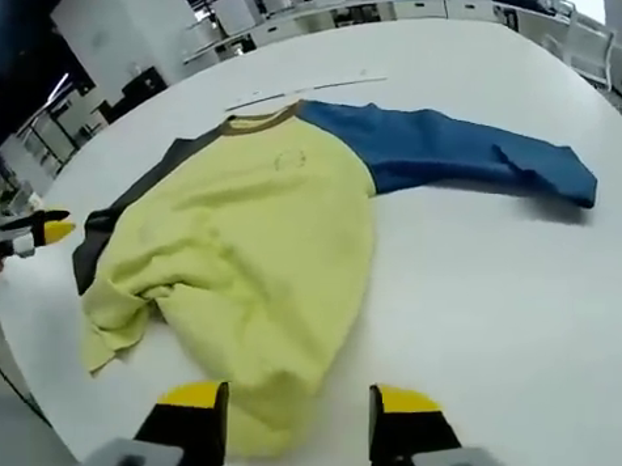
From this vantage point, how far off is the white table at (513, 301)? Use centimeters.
13.1 centimeters
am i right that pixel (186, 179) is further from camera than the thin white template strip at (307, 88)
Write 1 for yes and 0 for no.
0
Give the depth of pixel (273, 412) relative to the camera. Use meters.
0.126 meters
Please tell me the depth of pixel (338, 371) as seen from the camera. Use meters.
0.139 meters
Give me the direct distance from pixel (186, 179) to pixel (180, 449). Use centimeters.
33.0 centimeters
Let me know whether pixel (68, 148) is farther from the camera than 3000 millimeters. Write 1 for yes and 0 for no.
1
